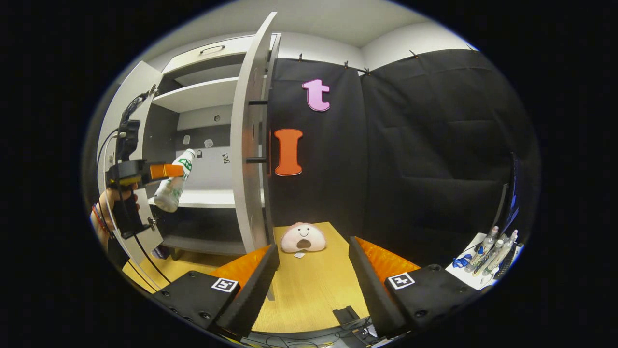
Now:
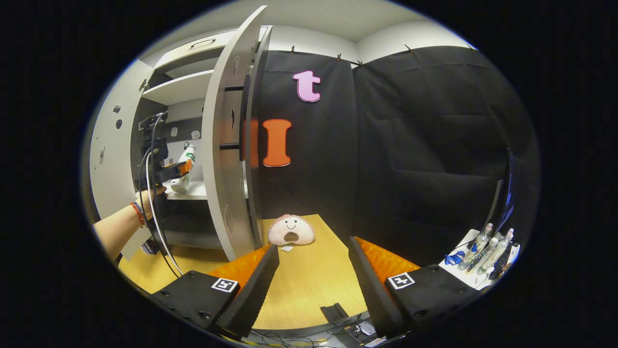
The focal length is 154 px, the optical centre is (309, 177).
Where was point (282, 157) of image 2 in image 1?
[293, 166]
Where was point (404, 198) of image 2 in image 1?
[413, 205]
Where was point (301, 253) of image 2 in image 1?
[314, 260]
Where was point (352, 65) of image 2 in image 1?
[359, 73]
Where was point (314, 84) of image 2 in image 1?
[323, 93]
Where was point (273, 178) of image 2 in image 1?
[285, 187]
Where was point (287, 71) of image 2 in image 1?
[297, 80]
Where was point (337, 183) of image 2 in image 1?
[348, 191]
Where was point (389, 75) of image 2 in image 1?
[396, 82]
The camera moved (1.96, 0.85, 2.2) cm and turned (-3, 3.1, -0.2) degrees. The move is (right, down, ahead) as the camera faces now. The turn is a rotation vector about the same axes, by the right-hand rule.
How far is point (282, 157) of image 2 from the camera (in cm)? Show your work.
In image 1: (293, 166)
Lens distortion: small
With the camera's turn undone = (293, 166) rotated by (3, -3.1, 0.2) degrees = (284, 158)
Parallax in x = 284 - 282 = 2 px, too small to triangulate
Estimated depth ~ 96.5 cm
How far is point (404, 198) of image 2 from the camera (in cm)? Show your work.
In image 1: (413, 205)
Lens distortion: too large to triangulate
Estimated depth ~ 81.7 cm
